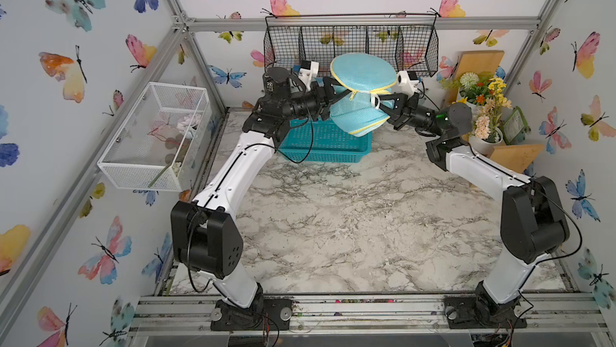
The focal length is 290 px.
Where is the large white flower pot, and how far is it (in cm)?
(478, 84), 99.4 cm
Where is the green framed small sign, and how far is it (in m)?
(516, 123), 1.126 m
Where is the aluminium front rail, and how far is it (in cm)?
(562, 313), 76.3 cm
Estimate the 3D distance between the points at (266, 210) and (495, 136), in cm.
80.5
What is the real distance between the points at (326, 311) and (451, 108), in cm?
61.4
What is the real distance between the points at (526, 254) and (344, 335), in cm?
50.0
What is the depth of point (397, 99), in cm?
68.7
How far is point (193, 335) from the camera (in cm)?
72.7
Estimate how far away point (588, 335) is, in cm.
72.9
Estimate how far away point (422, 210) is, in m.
0.944
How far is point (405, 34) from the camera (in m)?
0.965
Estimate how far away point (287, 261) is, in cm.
84.4
